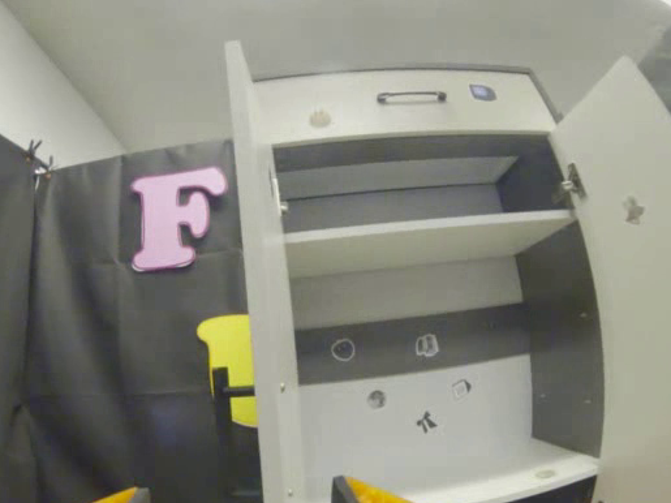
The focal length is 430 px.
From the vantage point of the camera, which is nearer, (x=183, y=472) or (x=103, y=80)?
(x=183, y=472)

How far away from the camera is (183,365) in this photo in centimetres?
97.7

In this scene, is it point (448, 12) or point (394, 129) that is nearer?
point (394, 129)

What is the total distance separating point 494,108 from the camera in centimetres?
67.7

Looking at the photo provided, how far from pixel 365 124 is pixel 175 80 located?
2.210 meters

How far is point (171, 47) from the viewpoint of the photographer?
2.040 metres

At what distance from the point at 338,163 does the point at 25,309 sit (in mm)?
977

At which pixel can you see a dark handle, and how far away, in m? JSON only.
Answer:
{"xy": [412, 98], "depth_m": 0.672}

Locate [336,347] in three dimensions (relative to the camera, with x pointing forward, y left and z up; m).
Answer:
(0.787, -0.007, -0.208)

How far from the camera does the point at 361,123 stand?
2.126 ft

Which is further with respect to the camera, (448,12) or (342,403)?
(448,12)

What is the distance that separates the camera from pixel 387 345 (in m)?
0.799

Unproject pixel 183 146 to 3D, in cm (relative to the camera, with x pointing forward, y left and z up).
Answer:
(120.8, 46.0, 38.4)

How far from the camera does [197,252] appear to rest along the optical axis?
3.502ft

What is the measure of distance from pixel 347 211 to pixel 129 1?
1894mm

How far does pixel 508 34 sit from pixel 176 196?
216.8 cm

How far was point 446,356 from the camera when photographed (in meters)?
0.810

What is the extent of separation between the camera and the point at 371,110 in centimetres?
65.7
